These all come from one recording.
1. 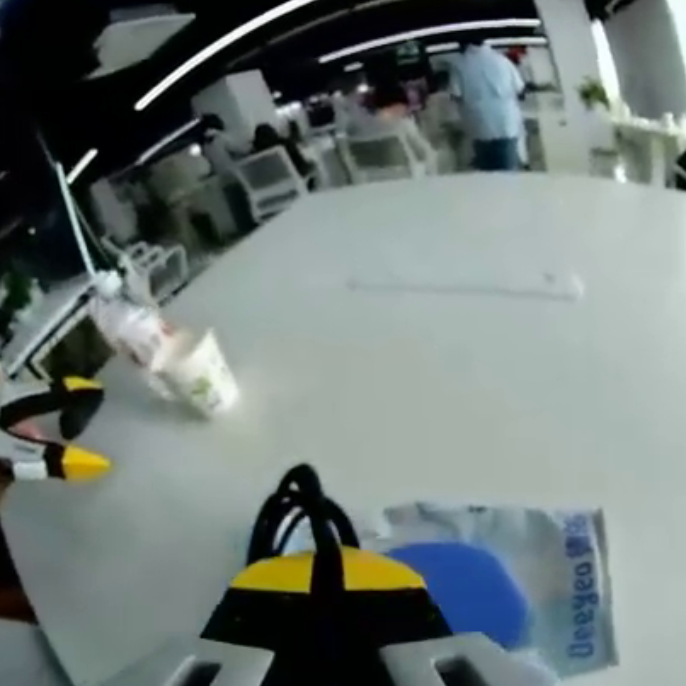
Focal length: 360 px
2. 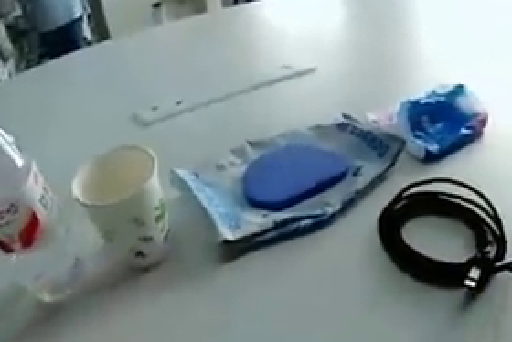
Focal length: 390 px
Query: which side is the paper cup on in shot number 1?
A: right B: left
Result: B
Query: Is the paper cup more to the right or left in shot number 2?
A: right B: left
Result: B
